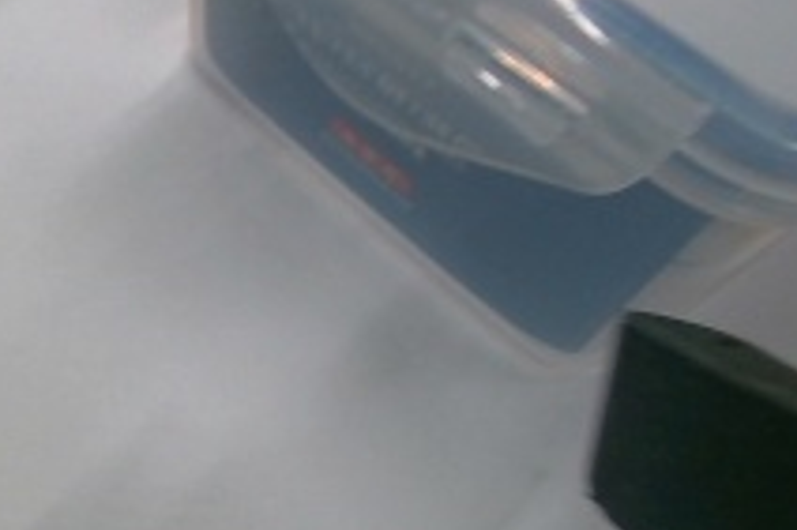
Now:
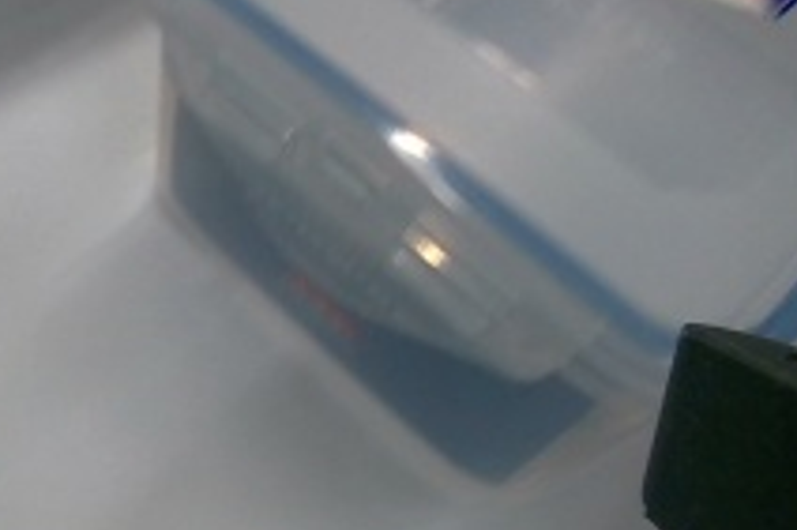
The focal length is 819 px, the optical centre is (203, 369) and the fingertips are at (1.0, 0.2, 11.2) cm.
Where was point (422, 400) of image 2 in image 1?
[489, 260]
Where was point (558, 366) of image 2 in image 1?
[652, 168]
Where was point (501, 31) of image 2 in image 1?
out of view
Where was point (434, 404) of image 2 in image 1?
[502, 263]
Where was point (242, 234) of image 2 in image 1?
[283, 87]
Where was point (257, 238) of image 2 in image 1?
[299, 88]
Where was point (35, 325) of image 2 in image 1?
[63, 198]
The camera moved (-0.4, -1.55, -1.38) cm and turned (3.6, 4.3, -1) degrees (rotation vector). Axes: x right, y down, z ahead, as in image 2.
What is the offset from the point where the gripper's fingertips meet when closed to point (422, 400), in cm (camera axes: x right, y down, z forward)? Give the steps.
Match in image 1: (489, 260)
Lens distortion: small
With the camera's turn undone = (489, 260) rotated by (-3.6, -4.3, 1) degrees = (422, 318)
Parallax in y = 318 - 400 = -82 px
Pixels from centre = 318 - 369 = -51 px
Depth = (focal length · move down - pixels from centre · move ahead) / parallax = (819 · (-1.55) - (-51) · (-1.38)) / (-82) = (-1269.45 - 70.38) / (-82) = -1339.83 / (-82) = 16.3 cm
Right of the camera = (x - centre x) · depth / focal length = (422 - 203) · 16.3 / 819 = 4.4 cm
Down from the camera = (y - centre y) · depth / focal length = (400 - 369) · 16.3 / 819 = 0.6 cm
Offset = (right, down, depth) - fingertips = (4.4, 0.6, 16.3) - (1.0, 0.2, 11.2) = (3.4, 0.4, 5.1) cm
Between the fingers? no
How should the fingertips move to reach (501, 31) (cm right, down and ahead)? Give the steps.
Match in image 1: out of view, so can't triangulate
Depth by eye ≈ 13.3 cm
Right of the camera = (x - centre x) · depth / focal length = (501 - 203) · 13.3 / 819 = 4.8 cm
Down from the camera = (y - centre y) · depth / focal length = (31 - 369) · 13.3 / 819 = -5.5 cm
Offset = (right, down, depth) - fingertips = (4.8, -5.5, 13.3) - (1.0, 0.2, 11.2) = (3.8, -5.7, 2.1) cm
Between the fingers? no
